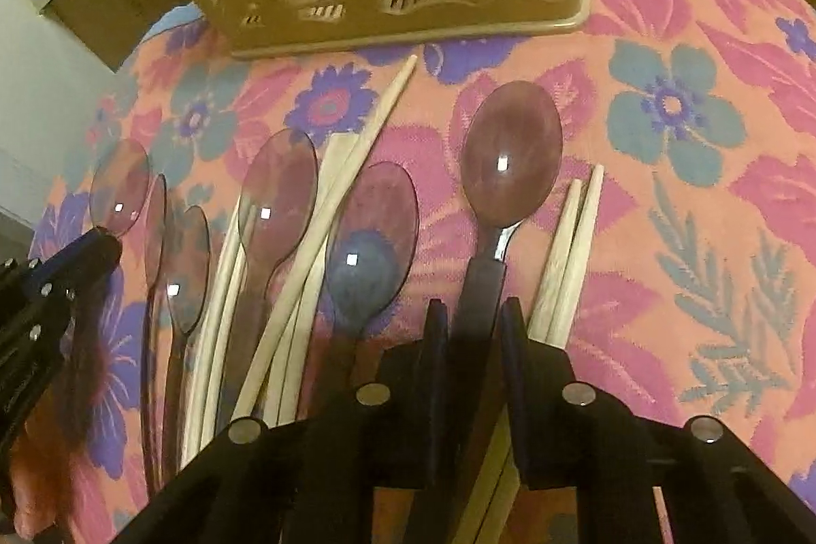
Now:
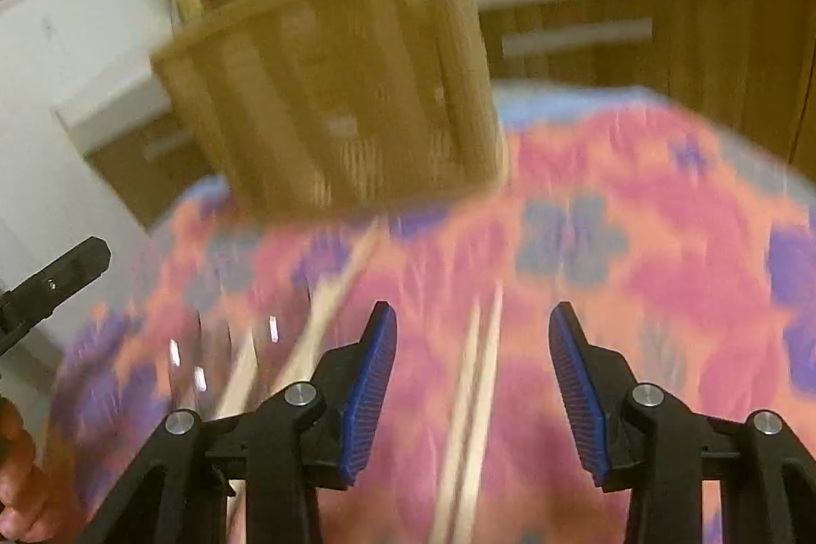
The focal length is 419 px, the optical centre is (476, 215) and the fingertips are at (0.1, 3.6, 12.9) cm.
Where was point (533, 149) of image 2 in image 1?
out of view
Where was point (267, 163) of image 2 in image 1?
out of view
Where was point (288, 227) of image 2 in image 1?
[282, 62]
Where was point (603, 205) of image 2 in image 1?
[710, 76]
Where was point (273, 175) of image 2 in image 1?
out of view
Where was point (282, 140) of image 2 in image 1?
out of view
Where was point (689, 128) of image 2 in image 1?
[795, 3]
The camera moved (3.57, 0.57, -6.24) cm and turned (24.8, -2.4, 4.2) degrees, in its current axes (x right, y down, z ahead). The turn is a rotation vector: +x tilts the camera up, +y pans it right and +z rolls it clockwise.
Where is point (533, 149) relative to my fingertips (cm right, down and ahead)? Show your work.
Same point in image 1: out of view, so can't triangulate
Depth by eye ≈ 26.9 cm
Right of the camera = (x - centre x) · depth / focal length = (533 - 476) · 26.9 / 419 = 3.7 cm
Down from the camera = (y - centre y) · depth / focal length = (149 - 215) · 26.9 / 419 = -4.2 cm
From the fingertips = (right, down, depth) - fingertips = (3.7, -4.2, 26.9) - (0.1, 3.6, 12.9) = (3.6, -7.8, 14.0) cm
If I closed now, would that point be between the fingertips? no
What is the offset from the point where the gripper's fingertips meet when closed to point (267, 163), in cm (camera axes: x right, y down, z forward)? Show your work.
Same point in image 1: out of view, so can't triangulate
Depth by eye ≈ 22.5 cm
Right of the camera ≈ -12.4 cm
Down from the camera ≈ -3.1 cm
From the fingertips = (right, down, depth) - fingertips = (-12.4, -3.1, 22.5) - (0.1, 3.6, 12.9) = (-12.5, -6.7, 9.6) cm
If I closed now, would that point be between the fingertips? no
